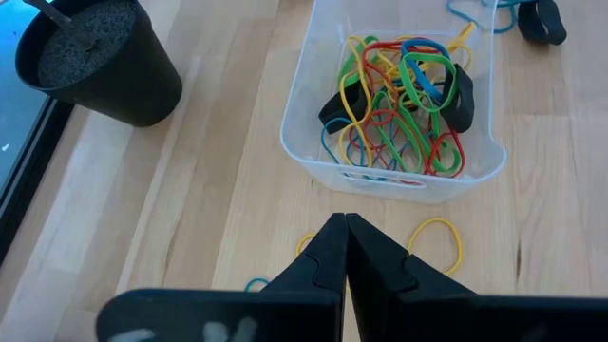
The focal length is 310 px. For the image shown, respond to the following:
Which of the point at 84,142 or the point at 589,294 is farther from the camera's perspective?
the point at 84,142

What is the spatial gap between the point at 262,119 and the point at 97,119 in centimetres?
21.1

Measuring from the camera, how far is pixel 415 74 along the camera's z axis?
25.2cm

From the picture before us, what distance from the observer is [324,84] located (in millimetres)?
288

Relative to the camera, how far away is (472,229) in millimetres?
237

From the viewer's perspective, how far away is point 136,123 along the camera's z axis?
333 mm

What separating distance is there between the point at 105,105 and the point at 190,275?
0.576 ft

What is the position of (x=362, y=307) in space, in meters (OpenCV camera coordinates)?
(0.015, 0.035, 0.080)

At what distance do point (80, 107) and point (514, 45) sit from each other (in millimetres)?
483

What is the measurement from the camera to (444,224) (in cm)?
24.3

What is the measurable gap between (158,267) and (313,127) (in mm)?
191

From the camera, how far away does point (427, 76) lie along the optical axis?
0.267 metres

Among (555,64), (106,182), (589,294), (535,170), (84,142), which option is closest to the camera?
(589,294)

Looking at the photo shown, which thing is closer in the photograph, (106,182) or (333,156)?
(333,156)

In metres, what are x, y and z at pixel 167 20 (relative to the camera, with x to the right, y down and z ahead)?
(-0.183, -0.202, 0.400)

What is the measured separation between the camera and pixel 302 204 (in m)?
0.274

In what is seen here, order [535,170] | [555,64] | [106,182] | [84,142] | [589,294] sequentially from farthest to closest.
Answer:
[84,142]
[106,182]
[555,64]
[535,170]
[589,294]

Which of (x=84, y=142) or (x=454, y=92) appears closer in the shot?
(x=454, y=92)

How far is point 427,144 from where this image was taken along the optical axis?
0.826ft

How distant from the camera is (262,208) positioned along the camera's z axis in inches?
11.03

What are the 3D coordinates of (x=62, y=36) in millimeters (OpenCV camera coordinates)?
(-235, -133, 292)

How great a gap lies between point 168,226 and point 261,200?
9.5 centimetres

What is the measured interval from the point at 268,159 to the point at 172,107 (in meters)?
0.135
